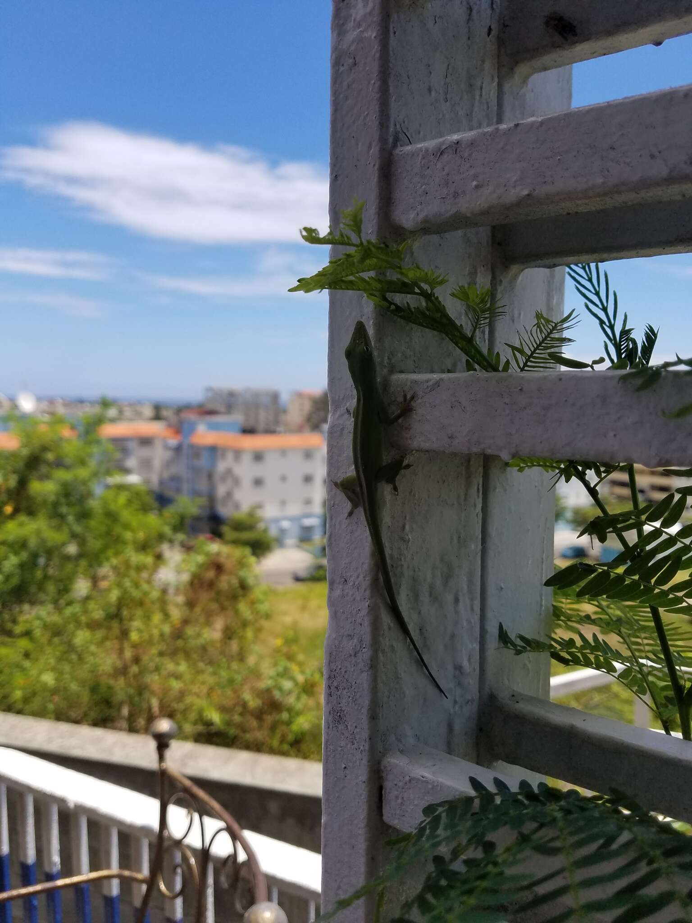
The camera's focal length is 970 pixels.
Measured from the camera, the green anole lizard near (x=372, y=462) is 0.430 m away.
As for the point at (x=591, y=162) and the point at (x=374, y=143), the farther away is the point at (x=374, y=143).
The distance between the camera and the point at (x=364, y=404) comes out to 0.435 m.
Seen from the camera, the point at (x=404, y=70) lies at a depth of 0.435 m.
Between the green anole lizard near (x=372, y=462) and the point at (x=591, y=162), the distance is 0.153 m.
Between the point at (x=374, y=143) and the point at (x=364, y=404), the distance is 0.117 m.
